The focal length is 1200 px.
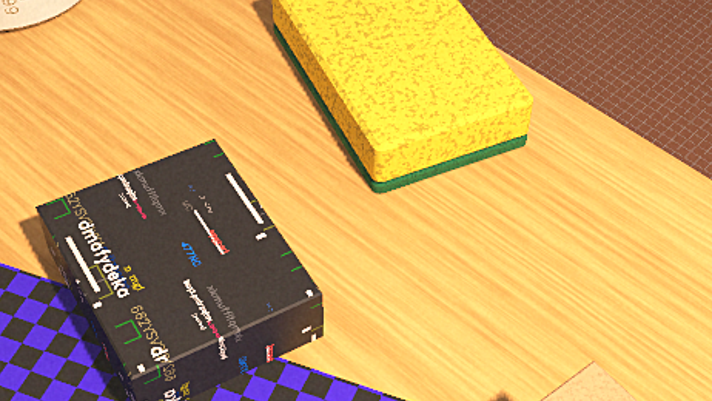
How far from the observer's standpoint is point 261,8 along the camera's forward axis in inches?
21.43

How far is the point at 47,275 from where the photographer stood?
1.458 ft

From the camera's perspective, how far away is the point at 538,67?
1.85 metres

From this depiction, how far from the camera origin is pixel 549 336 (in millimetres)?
428

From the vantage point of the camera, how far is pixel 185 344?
0.39 meters

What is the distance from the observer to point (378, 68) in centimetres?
48.0

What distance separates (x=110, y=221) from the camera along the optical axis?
0.43 m

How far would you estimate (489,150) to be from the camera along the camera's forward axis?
481mm
